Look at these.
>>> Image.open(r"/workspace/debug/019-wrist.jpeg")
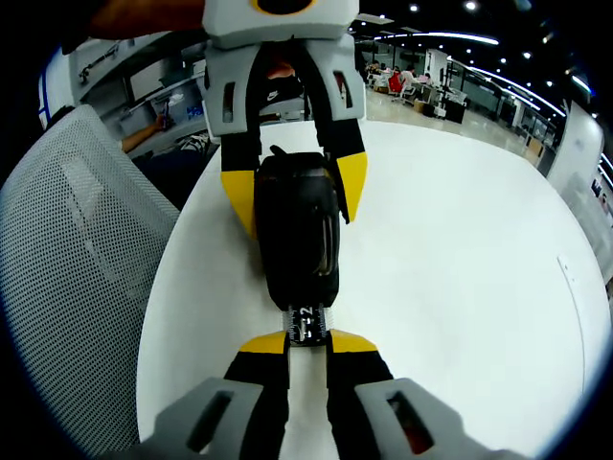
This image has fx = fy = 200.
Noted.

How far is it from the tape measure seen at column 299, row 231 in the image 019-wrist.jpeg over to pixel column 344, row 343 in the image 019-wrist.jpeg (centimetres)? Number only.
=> 6
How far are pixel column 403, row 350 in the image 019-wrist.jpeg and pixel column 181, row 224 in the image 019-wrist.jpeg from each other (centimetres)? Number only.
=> 25
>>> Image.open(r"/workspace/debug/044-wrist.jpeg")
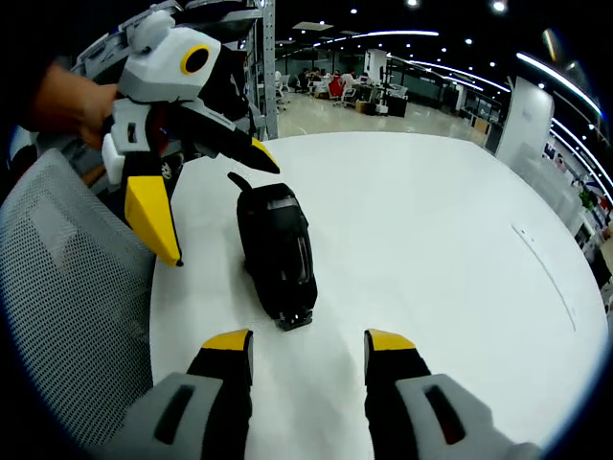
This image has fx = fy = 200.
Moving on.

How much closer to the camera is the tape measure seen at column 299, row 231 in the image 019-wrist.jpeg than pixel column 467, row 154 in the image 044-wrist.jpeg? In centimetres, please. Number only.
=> 40
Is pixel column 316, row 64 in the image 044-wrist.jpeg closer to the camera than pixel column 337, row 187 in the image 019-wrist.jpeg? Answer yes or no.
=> no
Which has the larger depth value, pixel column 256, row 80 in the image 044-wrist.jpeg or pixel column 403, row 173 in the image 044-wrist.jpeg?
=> pixel column 256, row 80 in the image 044-wrist.jpeg
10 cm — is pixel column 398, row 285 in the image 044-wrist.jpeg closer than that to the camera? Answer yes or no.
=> no
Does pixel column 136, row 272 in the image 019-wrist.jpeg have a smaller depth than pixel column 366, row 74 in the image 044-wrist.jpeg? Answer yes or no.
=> yes
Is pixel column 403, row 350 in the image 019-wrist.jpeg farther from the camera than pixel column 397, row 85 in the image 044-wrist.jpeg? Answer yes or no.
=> no
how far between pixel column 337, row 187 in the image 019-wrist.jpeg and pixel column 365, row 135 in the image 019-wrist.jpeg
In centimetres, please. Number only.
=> 29
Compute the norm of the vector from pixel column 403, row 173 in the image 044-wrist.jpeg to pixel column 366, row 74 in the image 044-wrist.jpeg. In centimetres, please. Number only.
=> 551
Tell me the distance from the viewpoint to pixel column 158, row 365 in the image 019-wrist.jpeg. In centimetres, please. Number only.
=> 10
